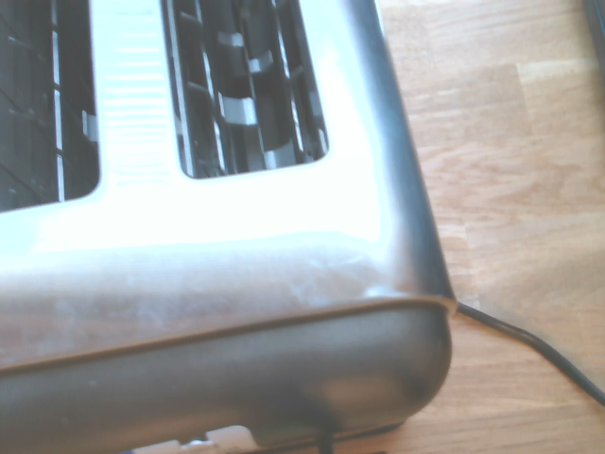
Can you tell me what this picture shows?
It shows a close view from above of part of a shiny metal toaster with open slots, sitting on a wood-grain surface with a cord beside it.

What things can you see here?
I can see a metal toaster, a dark cord and a wooden surface.

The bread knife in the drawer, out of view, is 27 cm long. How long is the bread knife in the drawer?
The bread knife is 27 cm long.

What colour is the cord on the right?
The cord is black.

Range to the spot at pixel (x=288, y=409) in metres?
0.130 m.

